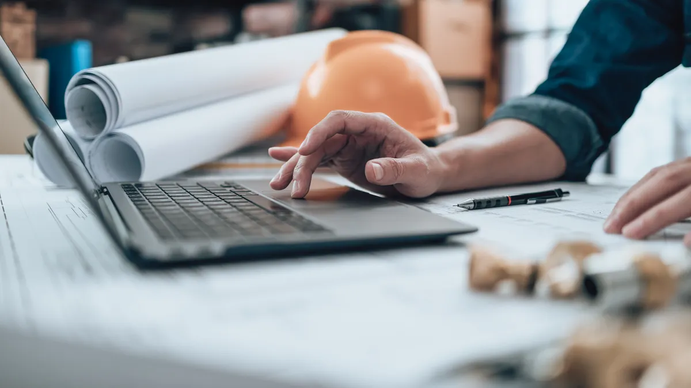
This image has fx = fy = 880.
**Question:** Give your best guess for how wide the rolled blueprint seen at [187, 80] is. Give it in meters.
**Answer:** Best guess: 0.089 meters.

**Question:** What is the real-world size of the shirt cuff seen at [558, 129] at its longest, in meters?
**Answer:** I'd say 0.151 meters.

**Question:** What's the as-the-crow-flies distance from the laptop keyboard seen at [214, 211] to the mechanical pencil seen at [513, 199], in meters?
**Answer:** The distance is about 0.386 meters.

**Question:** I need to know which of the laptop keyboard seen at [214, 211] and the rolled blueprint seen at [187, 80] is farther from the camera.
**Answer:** The rolled blueprint is further away.

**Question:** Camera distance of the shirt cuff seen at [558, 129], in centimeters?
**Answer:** Somewhere near 128.8 centimeters.

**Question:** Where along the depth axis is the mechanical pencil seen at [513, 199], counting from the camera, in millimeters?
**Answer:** 1085 millimeters or so.

